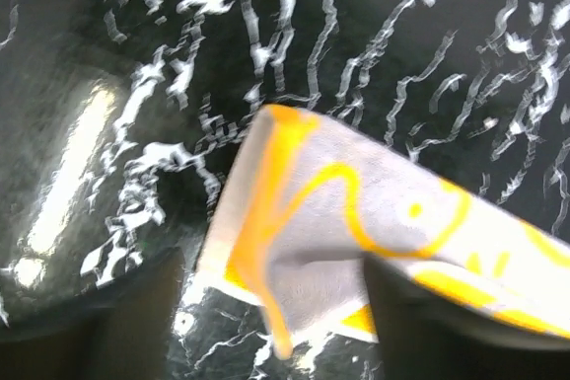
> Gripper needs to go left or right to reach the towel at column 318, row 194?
Right
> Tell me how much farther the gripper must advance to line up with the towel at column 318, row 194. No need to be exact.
6cm
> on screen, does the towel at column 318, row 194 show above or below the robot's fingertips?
Above
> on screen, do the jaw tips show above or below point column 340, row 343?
Above
